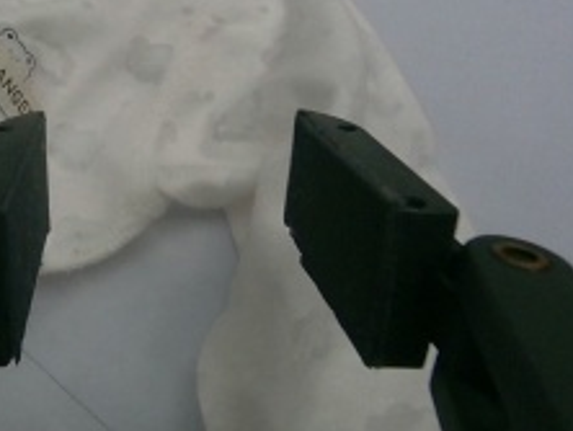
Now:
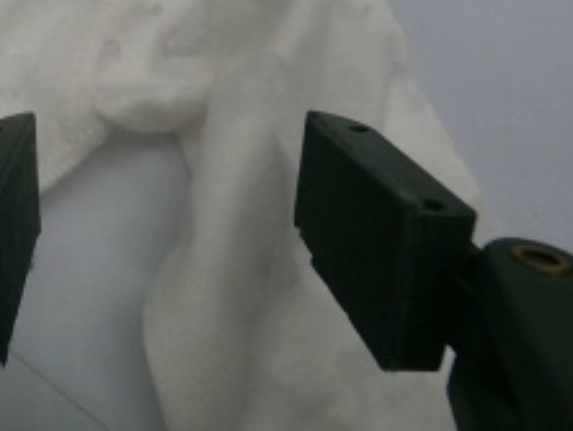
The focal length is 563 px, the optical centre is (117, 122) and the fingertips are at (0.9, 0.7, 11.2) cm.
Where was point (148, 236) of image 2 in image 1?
[200, 302]
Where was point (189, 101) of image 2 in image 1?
[239, 183]
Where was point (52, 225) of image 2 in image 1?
[115, 287]
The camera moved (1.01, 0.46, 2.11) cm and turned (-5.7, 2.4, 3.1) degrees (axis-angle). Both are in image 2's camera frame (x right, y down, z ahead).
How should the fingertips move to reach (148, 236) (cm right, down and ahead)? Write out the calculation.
In image 1: (200, 302)
Lens distortion: small
Corrected for the turn = (200, 302) rotated by (5.7, -2.4, -3.1) degrees = (182, 237)
Disparity in x = 182 - 148 = 34 px
Pixels from centre = 182 - 117 = 65 px
Depth = (focal length * move right - pixels from centre * move ahead) / disparity = (563 * 1.01 - 65 * 2.11) / 34 = (568.63 - 137.15) / 34 = 431.48 / 34 = 12.7 cm
Right of the camera = (x - centre x) * depth / focal length = (148 - 117) * 12.7 / 563 = 0.7 cm
Down from the camera = (y - centre y) * depth / focal length = (236 - 122) * 12.7 / 563 = 2.6 cm
From the fingertips = (right, down, depth) - fingertips = (0.7, 2.6, 12.7) - (0.9, 0.7, 11.2) = (-0.2, 1.9, 1.5) cm
Between the fingers? no
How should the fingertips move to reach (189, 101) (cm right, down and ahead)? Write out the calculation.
In image 1: (239, 183)
Lens distortion: small
Corrected for the turn = (239, 183) rotated by (5.7, -2.4, -3.1) degrees = (216, 121)
Disparity in x = 216 - 189 = 27 px
Pixels from centre = 216 - 117 = 99 px
Depth = (focal length * move right - pixels from centre * move ahead) / disparity = (563 * 1.01 - 99 * 2.11) / 27 = (568.63 - 208.89) / 27 = 359.74 / 27 = 13.3 cm
Right of the camera = (x - centre x) * depth / focal length = (189 - 117) * 13.3 / 563 = 1.7 cm
Down from the camera = (y - centre y) * depth / focal length = (101 - 122) * 13.3 / 563 = -0.5 cm
From the fingertips = (right, down, depth) - fingertips = (1.7, -0.5, 13.3) - (0.9, 0.7, 11.2) = (0.8, -1.2, 2.1) cm
Between the fingers? no
